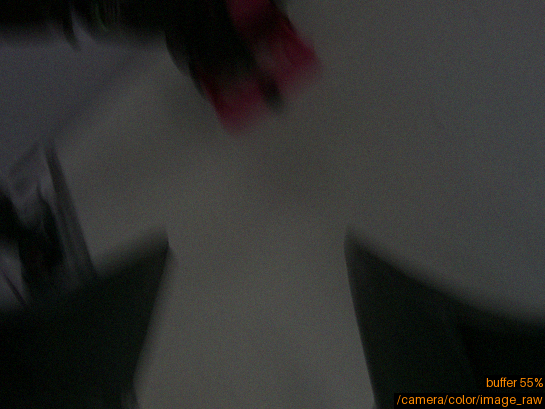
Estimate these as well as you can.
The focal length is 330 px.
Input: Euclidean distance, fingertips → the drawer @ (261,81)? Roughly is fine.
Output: approximately 16 inches
